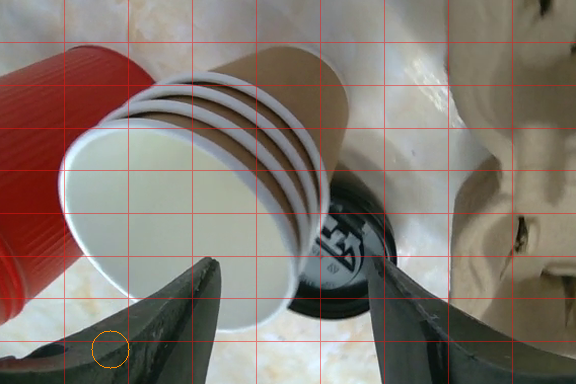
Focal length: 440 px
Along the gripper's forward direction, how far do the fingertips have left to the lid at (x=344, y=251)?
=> 7.1cm.
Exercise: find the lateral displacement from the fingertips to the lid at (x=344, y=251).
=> Right by 2.8cm.
